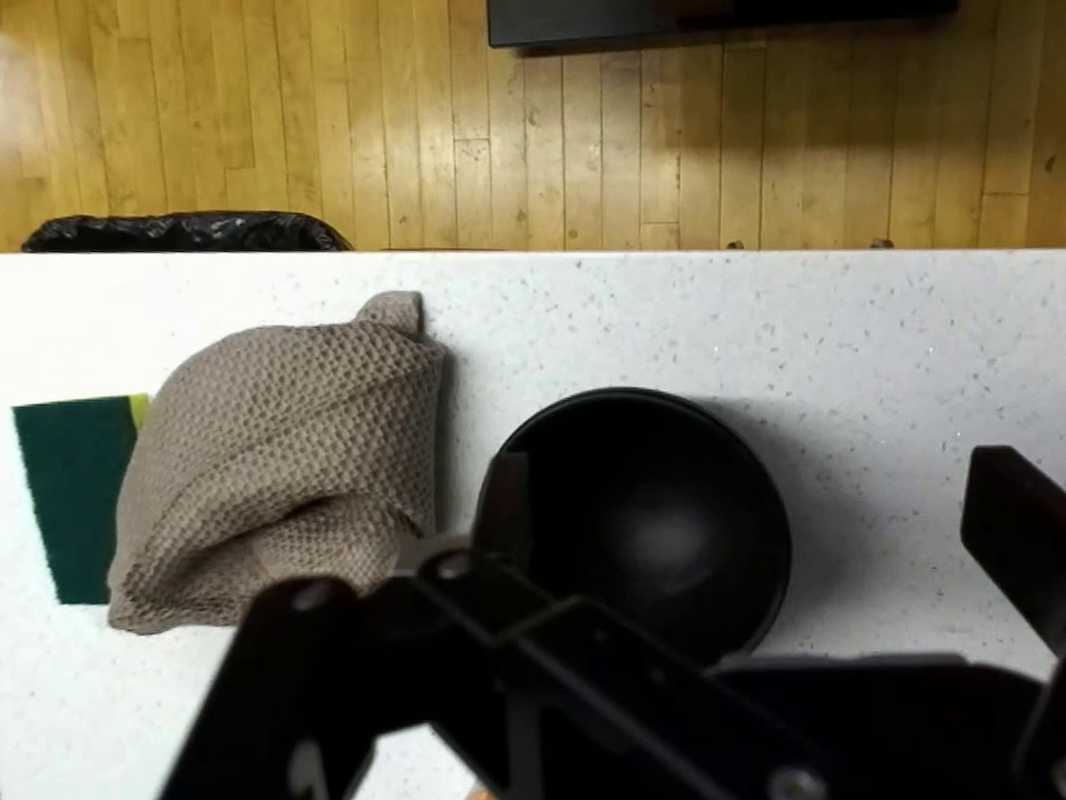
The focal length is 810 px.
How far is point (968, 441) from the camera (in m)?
0.330
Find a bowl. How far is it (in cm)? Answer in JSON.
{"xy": [661, 523], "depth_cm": 36.0}
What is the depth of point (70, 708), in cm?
47.3
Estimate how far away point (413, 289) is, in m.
0.374
